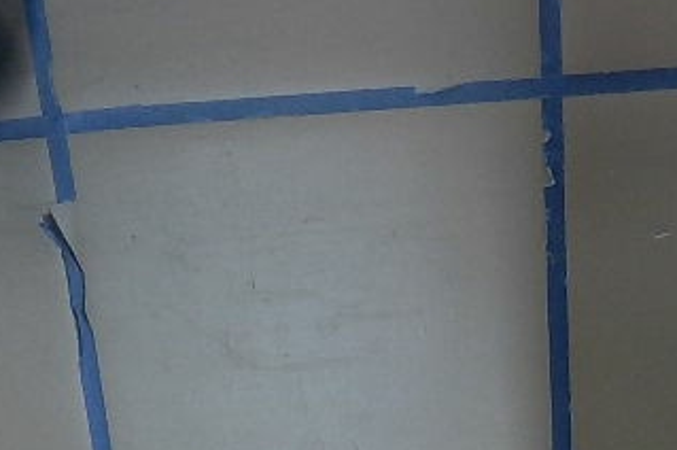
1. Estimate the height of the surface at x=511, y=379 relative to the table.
0.0 inches.
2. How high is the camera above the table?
18.8 inches.
